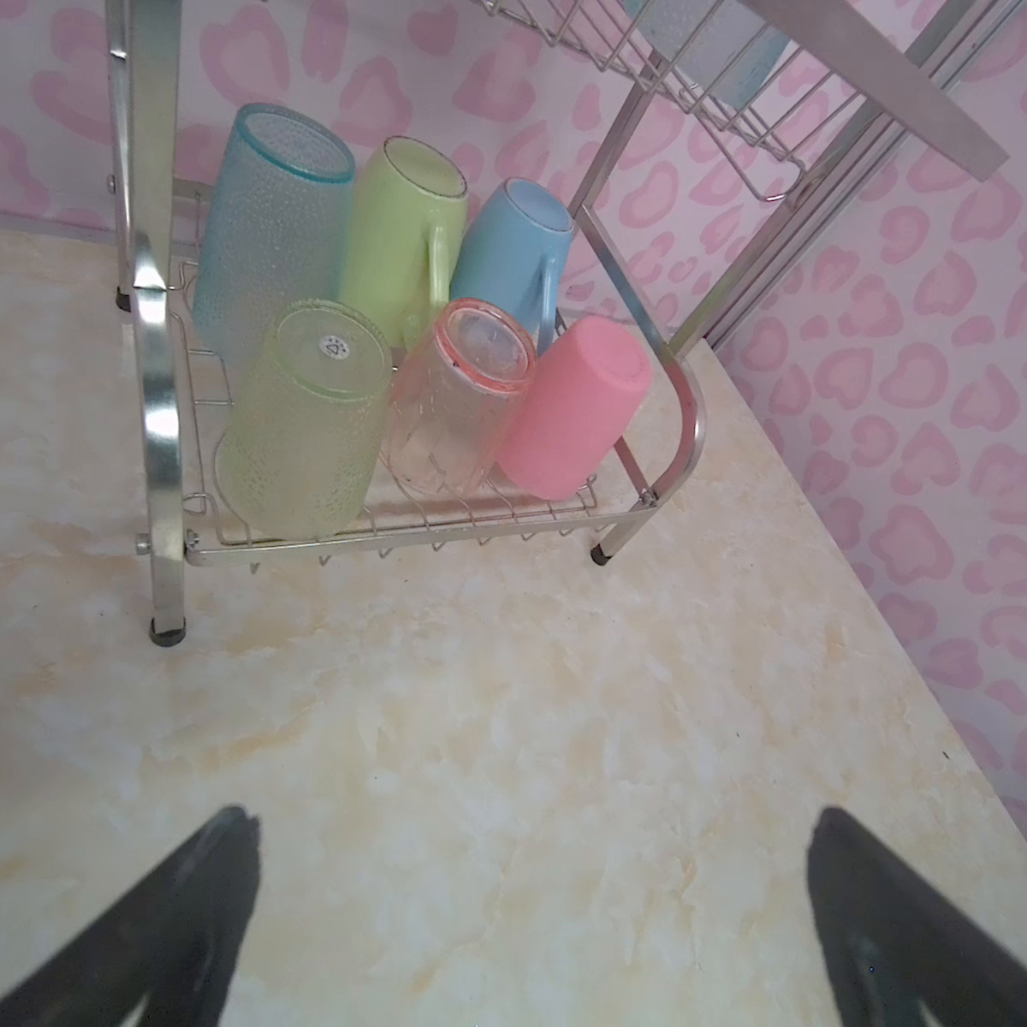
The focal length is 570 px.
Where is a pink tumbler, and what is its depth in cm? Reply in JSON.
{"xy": [572, 405], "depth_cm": 35.3}
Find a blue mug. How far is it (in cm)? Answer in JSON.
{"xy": [515, 249], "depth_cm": 39.8}
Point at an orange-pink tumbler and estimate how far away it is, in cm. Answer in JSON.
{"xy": [455, 392], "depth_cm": 30.9}
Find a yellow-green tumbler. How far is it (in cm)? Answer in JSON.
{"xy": [305, 426], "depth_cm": 24.8}
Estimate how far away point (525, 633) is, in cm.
40.6
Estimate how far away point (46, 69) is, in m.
0.353
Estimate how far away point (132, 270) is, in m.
0.211
